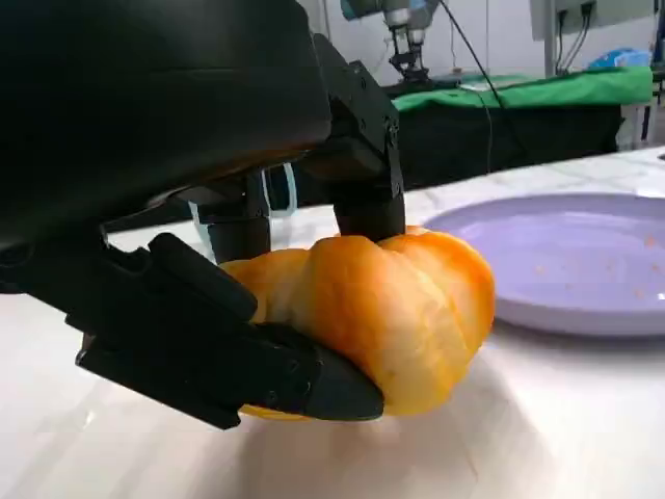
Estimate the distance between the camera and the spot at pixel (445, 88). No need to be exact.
1128 millimetres
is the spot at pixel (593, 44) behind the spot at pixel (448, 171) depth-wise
yes
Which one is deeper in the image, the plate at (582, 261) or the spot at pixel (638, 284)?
the plate at (582, 261)
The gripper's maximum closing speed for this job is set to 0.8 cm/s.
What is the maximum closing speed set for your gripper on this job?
The maximum closing speed is set to 0.8 cm/s.
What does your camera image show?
A black robotic gripper is holding a golden-brown bread roll above a white surface, with a purple plate to the right.
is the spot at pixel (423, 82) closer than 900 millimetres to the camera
no
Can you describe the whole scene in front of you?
My black gripper is closed around a golden-brown piece of bread over a light-coloured tabletop. A round purple plate with a few crumbs on it sits to the right. In the background there is a table with a green cloth and black sides, part of another robot arm, and some cables against a pale wall.
